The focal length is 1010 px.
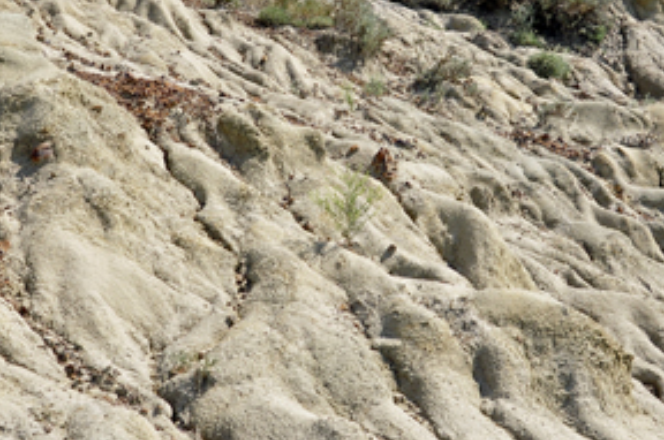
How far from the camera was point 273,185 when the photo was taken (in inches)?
284

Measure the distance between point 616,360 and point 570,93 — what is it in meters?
8.35

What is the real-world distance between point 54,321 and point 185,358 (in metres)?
0.70

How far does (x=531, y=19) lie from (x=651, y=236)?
6.95 m

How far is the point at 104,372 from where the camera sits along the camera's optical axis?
16.9 ft

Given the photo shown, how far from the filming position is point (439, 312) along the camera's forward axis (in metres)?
6.36

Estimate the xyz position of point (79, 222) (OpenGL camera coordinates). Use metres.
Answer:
(-1.44, -0.01, -5.80)

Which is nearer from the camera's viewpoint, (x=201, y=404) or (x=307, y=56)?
(x=201, y=404)

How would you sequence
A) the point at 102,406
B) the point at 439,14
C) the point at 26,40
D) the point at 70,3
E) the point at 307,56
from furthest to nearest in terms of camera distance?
the point at 439,14 → the point at 307,56 → the point at 70,3 → the point at 26,40 → the point at 102,406

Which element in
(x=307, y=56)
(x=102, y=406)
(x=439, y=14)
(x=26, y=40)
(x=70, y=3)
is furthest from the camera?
(x=439, y=14)

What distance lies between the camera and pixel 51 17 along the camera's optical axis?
28.6 feet

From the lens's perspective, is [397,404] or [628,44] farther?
[628,44]

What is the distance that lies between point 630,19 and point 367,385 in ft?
45.4

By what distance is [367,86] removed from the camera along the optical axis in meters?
11.7

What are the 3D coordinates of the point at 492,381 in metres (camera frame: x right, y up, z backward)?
(0.93, -0.93, -5.98)

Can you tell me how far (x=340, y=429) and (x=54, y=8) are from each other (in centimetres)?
541

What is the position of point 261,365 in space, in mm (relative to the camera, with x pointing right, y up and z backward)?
(-374, -764, -5455)

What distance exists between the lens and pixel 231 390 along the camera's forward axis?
5.26 m

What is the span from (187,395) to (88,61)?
359 cm

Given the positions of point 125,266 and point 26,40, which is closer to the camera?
point 125,266

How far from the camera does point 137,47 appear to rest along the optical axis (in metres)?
9.04

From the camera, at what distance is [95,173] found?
610cm

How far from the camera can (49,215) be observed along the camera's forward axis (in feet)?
18.8
